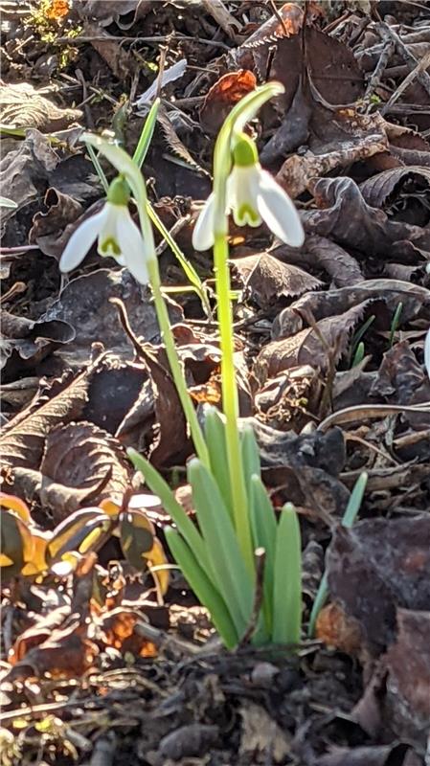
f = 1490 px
is the green flower stem at (231, 400) nearer to camera compared to the spot at pixel (293, 404)
1) Yes
2) No
1)
Compute the depth of the drooping flower head at (246, 187) in camera coordinates.
1) 665 millimetres
2) 338 millimetres
2)
I need the actual distance from the drooping flower head at (246, 187) to the strap-shaped green leaf at (287, 579), not the on-screen one.
1) 61 millimetres
2) 93 millimetres
3) 222 millimetres
4) 144 millimetres
2)
Estimate the camera's range to the strap-shaped green leaf at (287, 579).
1) 354 millimetres
2) 54 millimetres
3) 190 millimetres
4) 102 millimetres
1)
What depth does the camera see the spot at pixel (393, 560) at?
1) 191 millimetres
2) 726 millimetres
3) 372 millimetres
4) 1417 millimetres
3)
